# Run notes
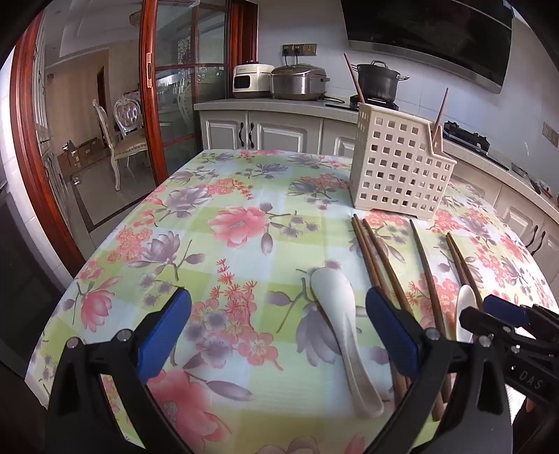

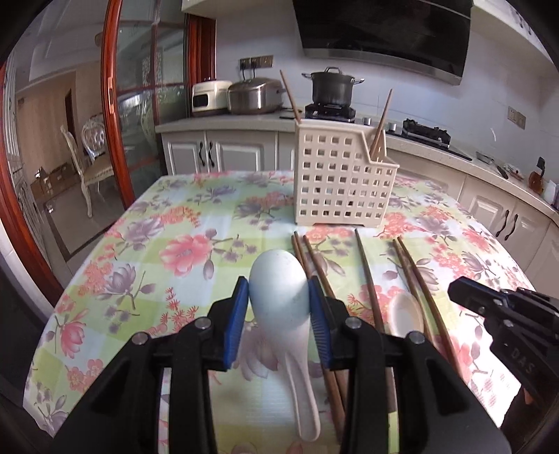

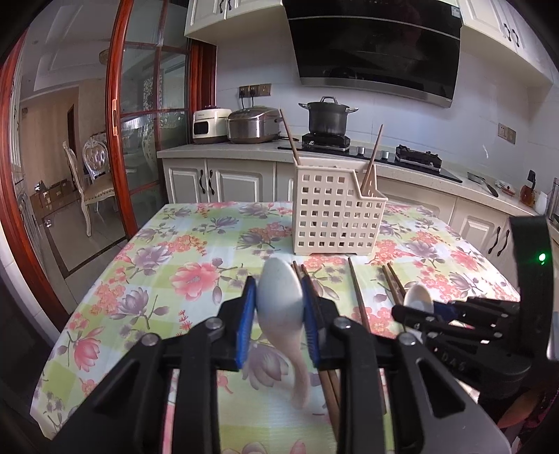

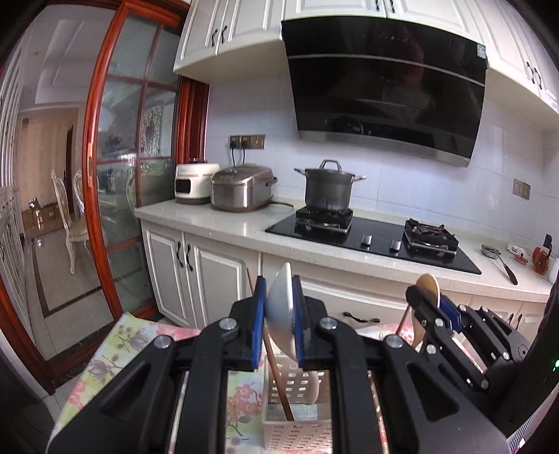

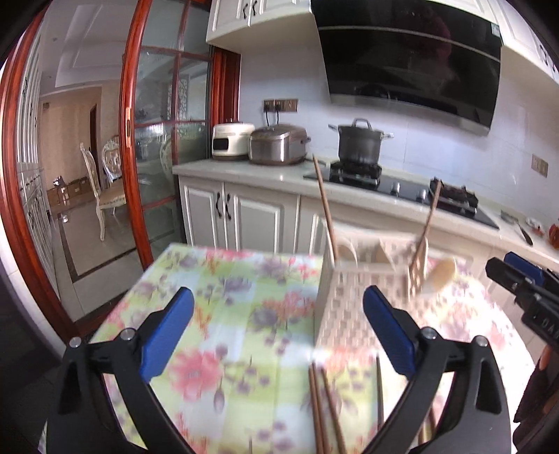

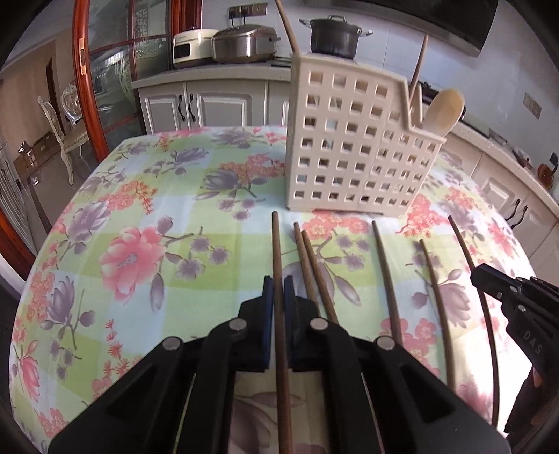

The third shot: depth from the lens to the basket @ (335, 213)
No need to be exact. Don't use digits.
thirty-two centimetres

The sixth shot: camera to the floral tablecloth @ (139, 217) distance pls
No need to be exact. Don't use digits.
twenty centimetres

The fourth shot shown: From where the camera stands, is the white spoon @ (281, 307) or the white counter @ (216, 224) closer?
the white spoon

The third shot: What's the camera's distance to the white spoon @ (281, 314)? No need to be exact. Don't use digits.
eleven centimetres

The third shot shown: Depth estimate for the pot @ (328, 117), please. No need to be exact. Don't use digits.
eighty-seven centimetres

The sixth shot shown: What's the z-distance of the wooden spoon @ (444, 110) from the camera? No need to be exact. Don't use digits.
thirteen centimetres

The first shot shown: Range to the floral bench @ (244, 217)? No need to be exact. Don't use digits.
twenty-eight centimetres

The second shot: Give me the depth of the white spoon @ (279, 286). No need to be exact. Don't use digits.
eleven centimetres

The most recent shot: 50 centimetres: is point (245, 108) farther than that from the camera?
yes

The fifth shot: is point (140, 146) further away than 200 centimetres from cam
no

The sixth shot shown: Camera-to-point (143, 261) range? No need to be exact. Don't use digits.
seventeen centimetres

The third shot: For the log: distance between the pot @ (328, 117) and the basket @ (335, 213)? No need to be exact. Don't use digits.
seventy-five centimetres

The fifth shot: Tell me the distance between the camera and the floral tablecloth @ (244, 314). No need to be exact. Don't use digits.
thirty-two centimetres

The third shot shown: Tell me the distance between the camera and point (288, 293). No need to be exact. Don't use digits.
eleven centimetres

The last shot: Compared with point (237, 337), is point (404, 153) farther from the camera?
yes

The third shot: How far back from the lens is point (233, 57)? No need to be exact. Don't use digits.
one hundred twenty centimetres

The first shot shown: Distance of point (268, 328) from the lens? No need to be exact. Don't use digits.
sixteen centimetres

